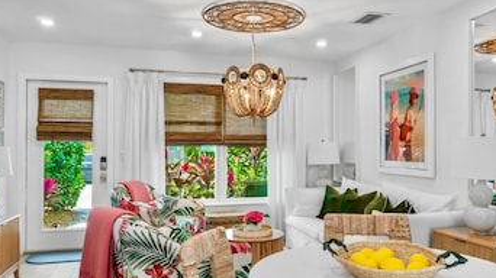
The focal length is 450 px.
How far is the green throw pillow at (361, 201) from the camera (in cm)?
464.5
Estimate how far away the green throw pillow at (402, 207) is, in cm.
418.0
